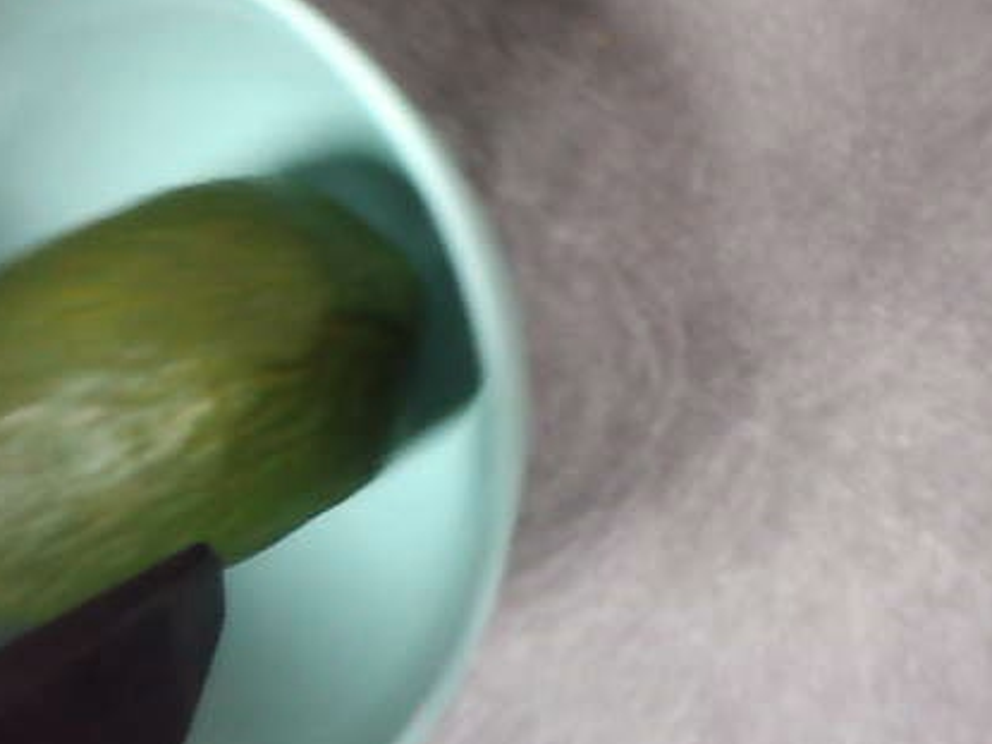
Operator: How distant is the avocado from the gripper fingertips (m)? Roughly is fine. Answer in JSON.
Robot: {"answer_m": 0.06}
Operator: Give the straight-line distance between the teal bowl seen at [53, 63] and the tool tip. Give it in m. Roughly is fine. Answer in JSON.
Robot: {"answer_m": 0.11}
